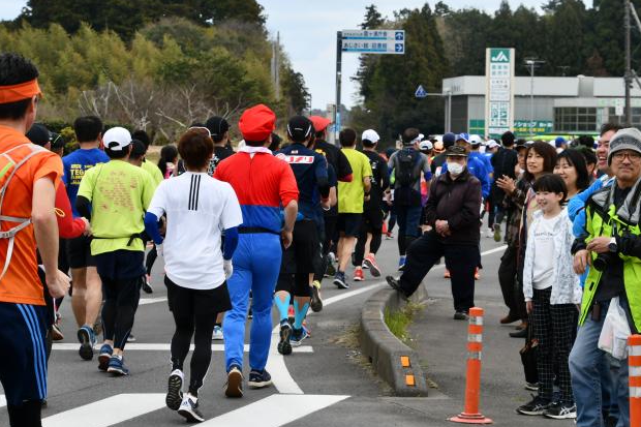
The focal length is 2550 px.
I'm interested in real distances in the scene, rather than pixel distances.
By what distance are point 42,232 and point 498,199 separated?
3623cm

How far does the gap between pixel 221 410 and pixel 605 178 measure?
3096 millimetres

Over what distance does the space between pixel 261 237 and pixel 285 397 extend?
1236 millimetres

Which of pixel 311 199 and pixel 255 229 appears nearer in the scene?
pixel 255 229

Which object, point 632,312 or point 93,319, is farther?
point 93,319

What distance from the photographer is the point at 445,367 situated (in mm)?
22074

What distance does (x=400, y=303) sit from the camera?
93.5 ft

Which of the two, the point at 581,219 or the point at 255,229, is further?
the point at 255,229

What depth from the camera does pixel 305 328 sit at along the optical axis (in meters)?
25.2

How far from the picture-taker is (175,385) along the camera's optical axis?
652 inches

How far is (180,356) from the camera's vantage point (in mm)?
16925

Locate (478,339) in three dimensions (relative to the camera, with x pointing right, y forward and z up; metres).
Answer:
(1.08, 17.42, -0.86)

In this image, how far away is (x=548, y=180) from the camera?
58.7ft

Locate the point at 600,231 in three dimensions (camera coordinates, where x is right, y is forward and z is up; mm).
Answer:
(1662, 15117, -104)

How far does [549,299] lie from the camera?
18.0 m

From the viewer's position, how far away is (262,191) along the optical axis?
19023mm

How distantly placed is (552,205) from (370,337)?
172 inches

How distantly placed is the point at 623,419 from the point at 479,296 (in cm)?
1835

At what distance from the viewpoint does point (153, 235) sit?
1725 centimetres

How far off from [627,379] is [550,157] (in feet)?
15.5

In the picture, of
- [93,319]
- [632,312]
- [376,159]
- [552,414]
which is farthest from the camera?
[376,159]

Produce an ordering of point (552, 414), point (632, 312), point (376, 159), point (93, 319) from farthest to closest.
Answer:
1. point (376, 159)
2. point (93, 319)
3. point (552, 414)
4. point (632, 312)

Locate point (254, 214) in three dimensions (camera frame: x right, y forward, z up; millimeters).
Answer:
(-489, 18975, -8)
